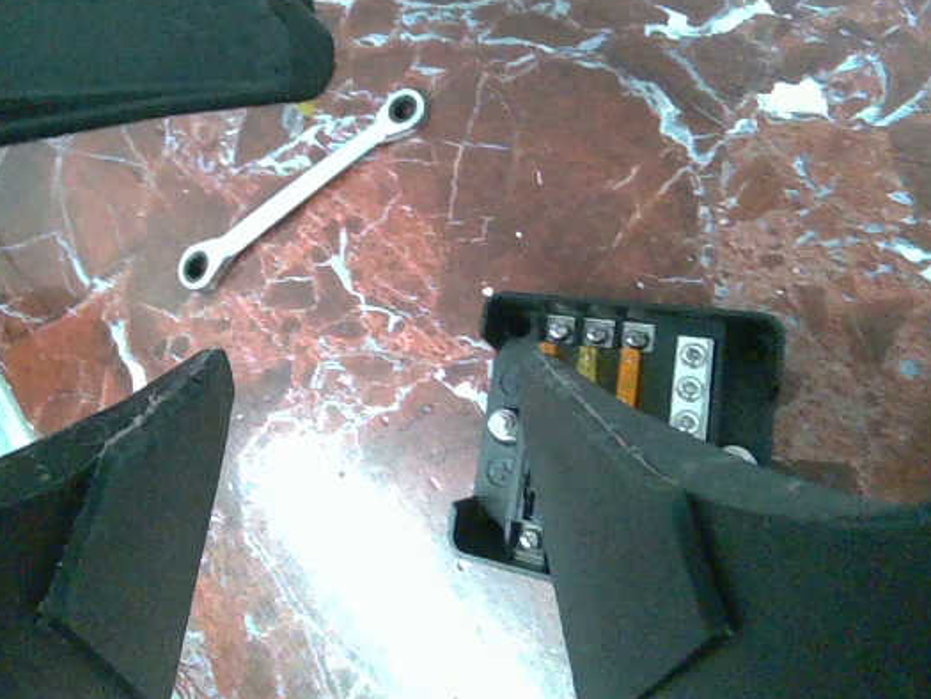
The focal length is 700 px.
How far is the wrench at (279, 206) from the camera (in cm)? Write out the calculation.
Real span ≈ 13.9 cm
Endpoints: (181, 283), (423, 94)
Span in the image = √((423 − 181)² + (283 − 94)²) = 307 px
Distance = focal length × real span ÷ span in the image = 700 × 13.9 ÷ 307 = 31.7 cm
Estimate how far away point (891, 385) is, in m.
0.20
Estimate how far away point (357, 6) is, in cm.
32.9
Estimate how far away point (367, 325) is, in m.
0.28
